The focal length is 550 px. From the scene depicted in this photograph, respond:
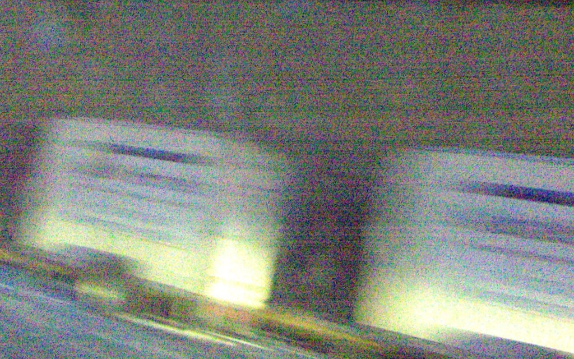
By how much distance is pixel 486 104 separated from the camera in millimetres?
7507

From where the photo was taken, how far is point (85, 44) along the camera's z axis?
375 inches

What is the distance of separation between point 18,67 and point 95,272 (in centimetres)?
538

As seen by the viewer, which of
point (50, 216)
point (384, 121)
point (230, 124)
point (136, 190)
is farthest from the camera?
point (230, 124)

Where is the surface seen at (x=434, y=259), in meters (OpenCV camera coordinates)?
(1.38, 0.75, 5.61)

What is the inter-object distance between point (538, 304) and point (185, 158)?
150 inches

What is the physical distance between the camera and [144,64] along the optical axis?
9050 mm

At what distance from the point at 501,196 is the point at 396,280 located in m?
1.22

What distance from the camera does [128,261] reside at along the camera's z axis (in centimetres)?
650

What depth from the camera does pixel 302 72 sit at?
821cm

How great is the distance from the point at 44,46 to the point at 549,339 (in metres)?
8.97

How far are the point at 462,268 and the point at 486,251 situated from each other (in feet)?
0.83

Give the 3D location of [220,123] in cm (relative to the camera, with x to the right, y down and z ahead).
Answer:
(-106, -85, 858)

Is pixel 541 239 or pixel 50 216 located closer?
pixel 541 239

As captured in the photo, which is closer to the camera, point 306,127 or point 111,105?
point 306,127

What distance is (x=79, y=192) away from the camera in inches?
274

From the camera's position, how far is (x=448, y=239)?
5.59 metres

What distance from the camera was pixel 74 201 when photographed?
698 centimetres

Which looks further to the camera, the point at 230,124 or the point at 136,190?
the point at 230,124

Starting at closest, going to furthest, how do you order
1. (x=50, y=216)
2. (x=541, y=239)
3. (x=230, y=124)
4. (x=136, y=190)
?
(x=541, y=239) < (x=136, y=190) < (x=50, y=216) < (x=230, y=124)

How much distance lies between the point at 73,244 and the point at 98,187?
31.3 inches

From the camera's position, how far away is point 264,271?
693 cm

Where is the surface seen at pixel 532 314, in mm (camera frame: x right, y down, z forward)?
(2119, 1148, 5273)
